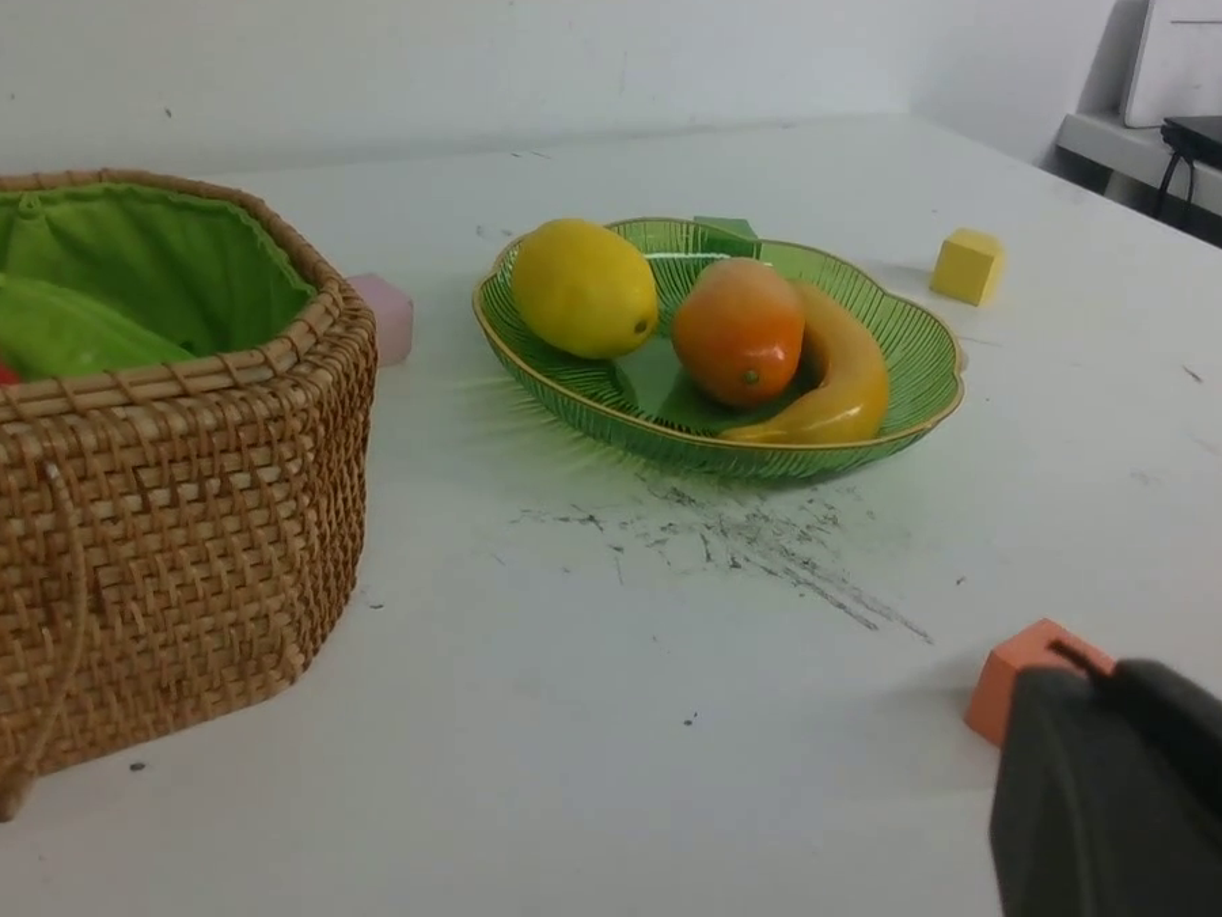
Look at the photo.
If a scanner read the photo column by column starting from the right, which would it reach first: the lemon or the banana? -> the banana
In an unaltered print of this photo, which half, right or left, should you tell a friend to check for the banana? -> right
